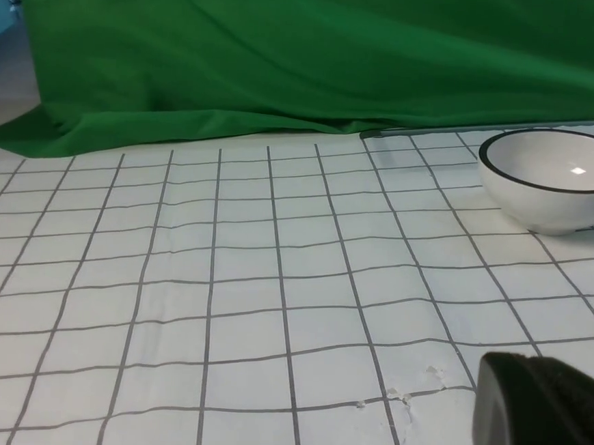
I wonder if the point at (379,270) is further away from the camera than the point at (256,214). no
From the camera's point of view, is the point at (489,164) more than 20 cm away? yes
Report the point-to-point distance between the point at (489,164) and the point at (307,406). 23.1 cm
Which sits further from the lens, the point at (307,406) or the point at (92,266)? the point at (92,266)
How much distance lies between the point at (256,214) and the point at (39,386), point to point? 21.7 cm
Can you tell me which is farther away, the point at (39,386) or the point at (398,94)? the point at (398,94)
